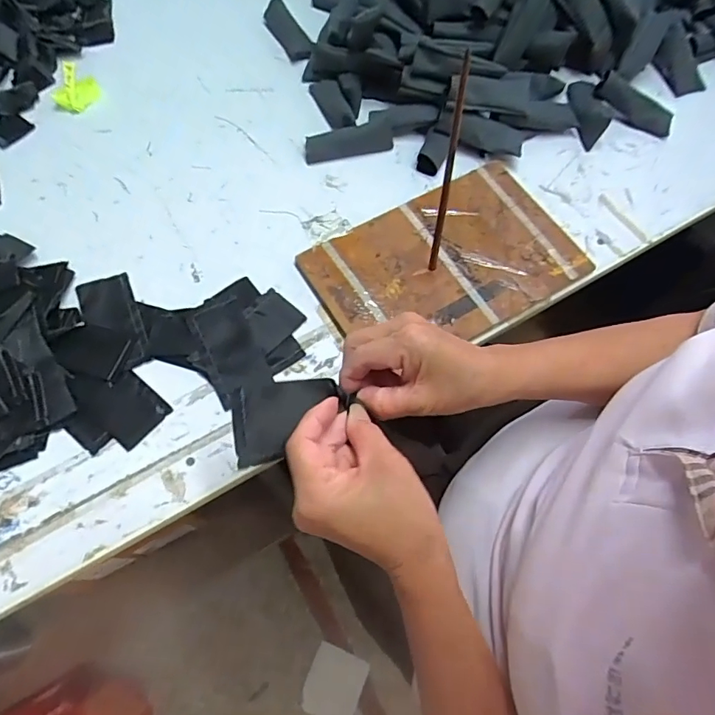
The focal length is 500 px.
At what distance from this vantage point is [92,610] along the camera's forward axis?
987mm

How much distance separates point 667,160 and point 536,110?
0.566ft

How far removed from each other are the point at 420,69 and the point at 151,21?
0.479 metres

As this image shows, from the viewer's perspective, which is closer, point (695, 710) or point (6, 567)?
point (695, 710)

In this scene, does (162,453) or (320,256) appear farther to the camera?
(320,256)

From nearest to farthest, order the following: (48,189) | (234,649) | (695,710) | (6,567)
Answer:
(695,710) < (6,567) < (48,189) < (234,649)

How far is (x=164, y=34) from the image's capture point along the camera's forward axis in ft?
2.517

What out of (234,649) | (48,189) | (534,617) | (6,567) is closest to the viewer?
(534,617)

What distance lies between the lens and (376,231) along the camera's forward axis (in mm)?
553

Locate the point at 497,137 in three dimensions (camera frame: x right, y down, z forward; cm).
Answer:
(16.7, -26.3, 59.2)

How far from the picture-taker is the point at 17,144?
0.619m

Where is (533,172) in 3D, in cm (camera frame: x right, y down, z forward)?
(21.0, -22.0, 59.1)

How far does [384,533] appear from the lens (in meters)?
0.277

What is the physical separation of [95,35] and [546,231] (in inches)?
26.95

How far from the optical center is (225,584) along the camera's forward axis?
42.83 inches

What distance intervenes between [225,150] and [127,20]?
350 millimetres

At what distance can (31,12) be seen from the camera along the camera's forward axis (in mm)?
710

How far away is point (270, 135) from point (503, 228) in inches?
12.32

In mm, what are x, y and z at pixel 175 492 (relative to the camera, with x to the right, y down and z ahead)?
(-164, 122, 446)

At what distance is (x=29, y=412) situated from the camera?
0.457 meters

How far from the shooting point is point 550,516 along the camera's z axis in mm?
302

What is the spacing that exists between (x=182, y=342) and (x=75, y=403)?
113 mm
